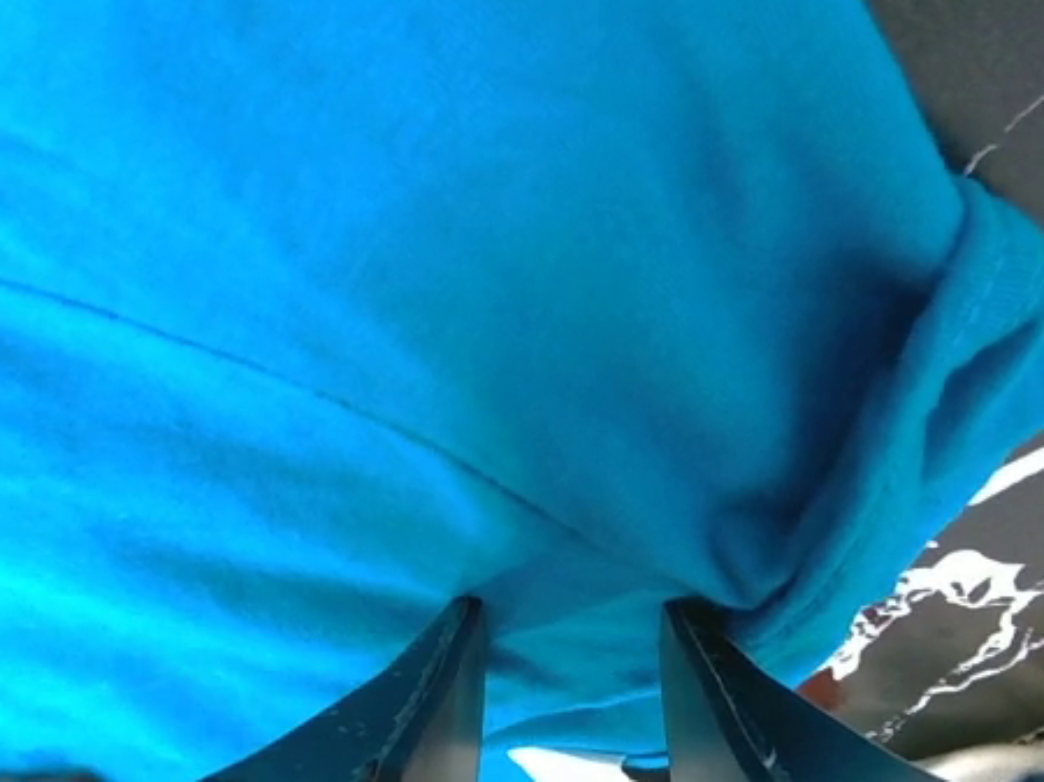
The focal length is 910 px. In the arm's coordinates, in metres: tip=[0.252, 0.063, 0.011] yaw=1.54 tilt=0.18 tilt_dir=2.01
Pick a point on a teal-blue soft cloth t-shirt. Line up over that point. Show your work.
Teal-blue soft cloth t-shirt: pixel (307, 286)
Spot straight below the gripper: (571, 613)
Gap right in the picture ≈ -0.029 m
Gap up in the picture ≈ 0.063 m
Picture right, in the arm's axes = (cos(yaw), sin(yaw)) = (cos(1.54), sin(1.54)) = (0.031, 1.000)
Picture up, in the arm's axes = (-sin(yaw), cos(yaw)) = (-1.000, 0.031)
Move = gap right · picture right + gap up · picture up = -0.029 · (0.031, 1.000) + 0.063 · (-1.000, 0.031) = (-0.064, -0.027) m
New position = tip + move = (0.252, 0.063) + (-0.064, -0.027) = (0.188, 0.036) m
Length of the move = √((-0.064)² + (-0.027)²) = 0.069 m
Lined up to begin with (within 0.02 m)? 0.069 ≥ 0.02, so no
